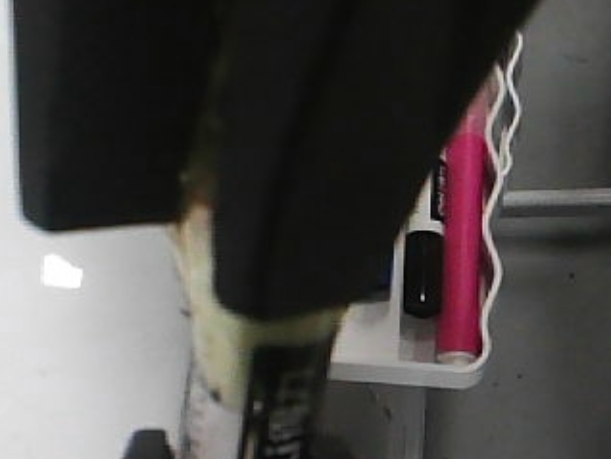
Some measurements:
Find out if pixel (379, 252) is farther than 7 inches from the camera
no

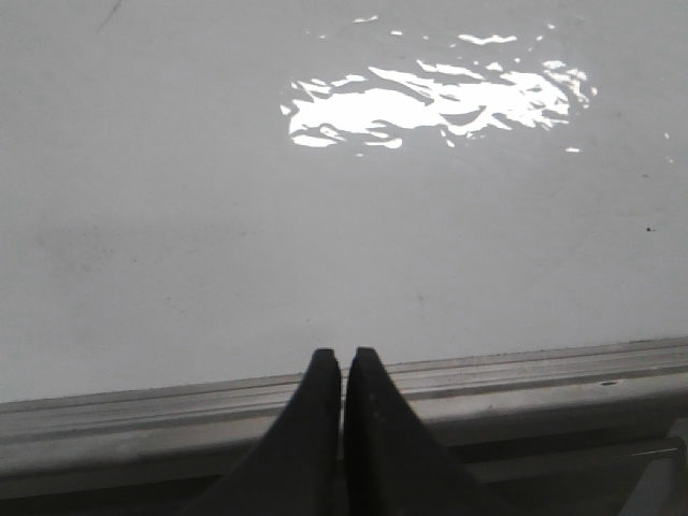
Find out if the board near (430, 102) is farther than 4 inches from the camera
yes

